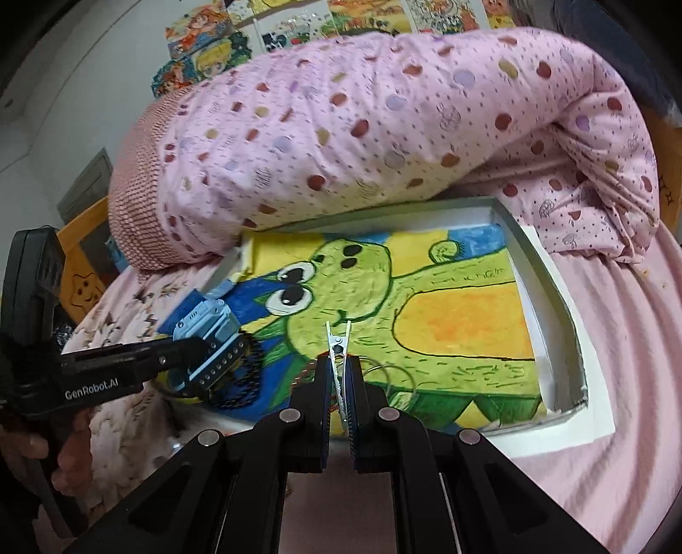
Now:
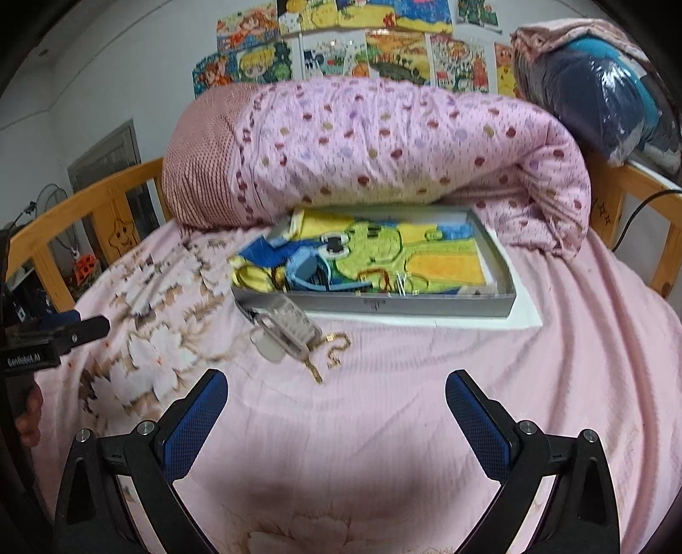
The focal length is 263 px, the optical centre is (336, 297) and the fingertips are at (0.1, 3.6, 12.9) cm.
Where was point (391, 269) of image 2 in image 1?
[369, 336]
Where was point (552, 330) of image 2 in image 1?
[629, 445]
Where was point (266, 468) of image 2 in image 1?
out of view
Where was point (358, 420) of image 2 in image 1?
out of view
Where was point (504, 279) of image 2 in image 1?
[563, 340]
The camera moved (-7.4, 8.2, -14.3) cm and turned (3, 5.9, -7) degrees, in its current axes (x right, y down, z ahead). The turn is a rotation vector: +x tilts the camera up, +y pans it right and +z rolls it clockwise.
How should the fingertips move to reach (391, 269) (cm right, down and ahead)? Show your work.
Same point in image 1: (369, 336)
Lens distortion: small
With the camera's turn undone = (369, 336) rotated by (-3, -5.9, 7) degrees = (336, 352)
Shift in y = 352 - 269 = 83 px
Pixels from centre = 352 - 297 = 55 px
Depth = (focal length * move down - pixels from centre * move ahead) / shift = (263 * 8.2 - 55 * (-14.3)) / 83 = (2156.6 - (-786.5)) / 83 = 2943.1 / 83 = 35.5 cm
Right of the camera ≈ 7.6 cm
Down from the camera ≈ -3.7 cm
From the fingertips = (right, down, depth) - fingertips = (7.6, -3.7, 35.5) - (0.1, 3.6, 12.9) = (7.5, -7.3, 22.6) cm
Would the fingertips close on that exact spot? no
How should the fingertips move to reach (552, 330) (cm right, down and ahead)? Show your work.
Same point in image 1: (629, 445)
Lens distortion: too large to triangulate
Depth by eye ≈ 22.1 cm
Right of the camera ≈ 24.5 cm
Down from the camera ≈ 3.7 cm
From the fingertips = (right, down, depth) - fingertips = (24.5, 3.7, 22.1) - (0.1, 3.6, 12.9) = (24.4, 0.1, 9.2) cm
Would the fingertips close on that exact spot? no
